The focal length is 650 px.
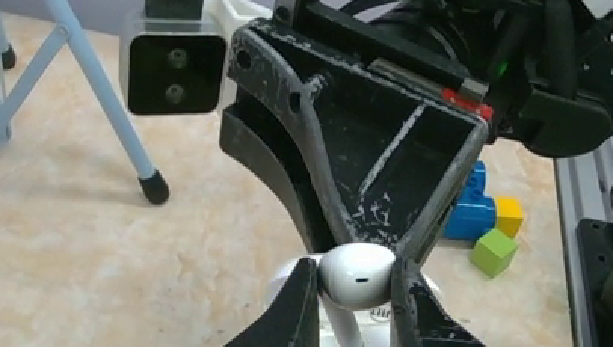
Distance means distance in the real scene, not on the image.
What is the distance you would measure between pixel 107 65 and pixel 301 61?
49.4cm

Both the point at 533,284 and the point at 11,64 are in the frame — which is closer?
the point at 533,284

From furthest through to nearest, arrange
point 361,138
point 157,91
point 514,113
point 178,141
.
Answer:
point 178,141 > point 514,113 > point 157,91 > point 361,138

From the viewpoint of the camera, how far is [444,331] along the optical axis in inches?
4.05

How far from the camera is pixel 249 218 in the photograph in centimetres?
54.7

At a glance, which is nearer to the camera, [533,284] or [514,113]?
[514,113]

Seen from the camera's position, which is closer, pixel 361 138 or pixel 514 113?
pixel 361 138

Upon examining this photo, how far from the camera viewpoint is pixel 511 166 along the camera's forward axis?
0.636m

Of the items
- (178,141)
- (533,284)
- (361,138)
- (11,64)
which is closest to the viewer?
(361,138)

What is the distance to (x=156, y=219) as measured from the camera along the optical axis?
53.6 centimetres

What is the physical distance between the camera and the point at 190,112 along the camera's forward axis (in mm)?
302

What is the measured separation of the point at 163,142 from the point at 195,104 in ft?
1.045

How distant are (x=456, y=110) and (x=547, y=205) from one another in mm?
412

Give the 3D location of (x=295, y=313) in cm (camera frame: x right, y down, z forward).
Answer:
(-0.2, 2.4, 11.4)

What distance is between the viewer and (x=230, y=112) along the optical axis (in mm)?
267

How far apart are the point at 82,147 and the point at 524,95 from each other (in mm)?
416

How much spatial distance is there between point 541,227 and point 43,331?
41.2 centimetres

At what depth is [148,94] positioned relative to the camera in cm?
28.9

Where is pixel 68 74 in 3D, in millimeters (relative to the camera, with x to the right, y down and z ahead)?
(-236, -98, 674)

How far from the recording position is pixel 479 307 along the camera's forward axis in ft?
1.637

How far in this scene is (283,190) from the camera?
245mm

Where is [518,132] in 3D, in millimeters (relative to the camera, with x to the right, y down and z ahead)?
(106, -21, 318)

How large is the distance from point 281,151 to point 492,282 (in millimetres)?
329
